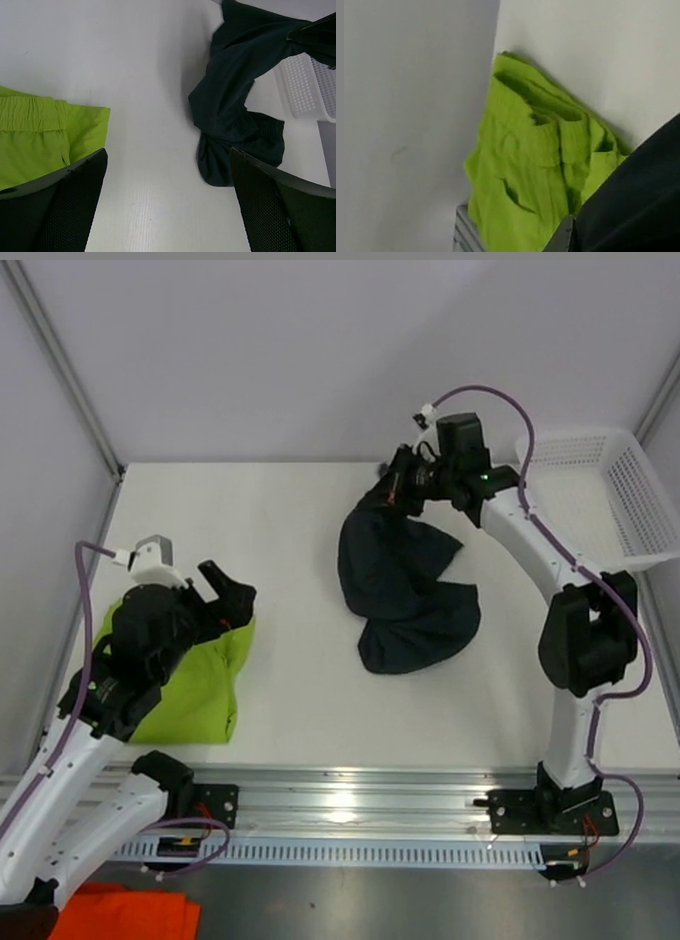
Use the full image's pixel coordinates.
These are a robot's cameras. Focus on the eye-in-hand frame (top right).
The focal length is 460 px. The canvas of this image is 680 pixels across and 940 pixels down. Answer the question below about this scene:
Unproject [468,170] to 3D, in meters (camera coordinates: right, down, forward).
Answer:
(-0.069, 0.071, 0.761)

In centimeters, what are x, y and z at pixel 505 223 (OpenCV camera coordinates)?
(-1.0, 13.6, 65.2)

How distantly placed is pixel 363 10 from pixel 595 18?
1.119ft

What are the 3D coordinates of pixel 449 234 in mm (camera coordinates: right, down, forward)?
(-121, 213, 919)

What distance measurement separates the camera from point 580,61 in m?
0.542

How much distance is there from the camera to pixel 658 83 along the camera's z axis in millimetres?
434

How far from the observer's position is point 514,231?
0.623m

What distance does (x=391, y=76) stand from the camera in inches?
29.02

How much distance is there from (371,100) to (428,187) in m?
0.196

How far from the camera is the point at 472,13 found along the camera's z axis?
748 millimetres

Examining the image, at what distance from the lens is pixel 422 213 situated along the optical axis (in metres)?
0.869

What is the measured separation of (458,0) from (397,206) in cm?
37.0

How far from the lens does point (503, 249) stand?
0.661 m

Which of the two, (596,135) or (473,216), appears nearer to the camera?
(596,135)

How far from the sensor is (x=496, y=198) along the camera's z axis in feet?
2.178

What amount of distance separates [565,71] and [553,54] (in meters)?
0.035

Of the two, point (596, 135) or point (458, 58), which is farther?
point (458, 58)

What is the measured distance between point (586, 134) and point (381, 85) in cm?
36.6

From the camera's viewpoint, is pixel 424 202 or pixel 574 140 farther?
pixel 424 202

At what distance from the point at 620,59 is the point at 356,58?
403 millimetres

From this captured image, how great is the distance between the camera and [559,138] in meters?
0.515
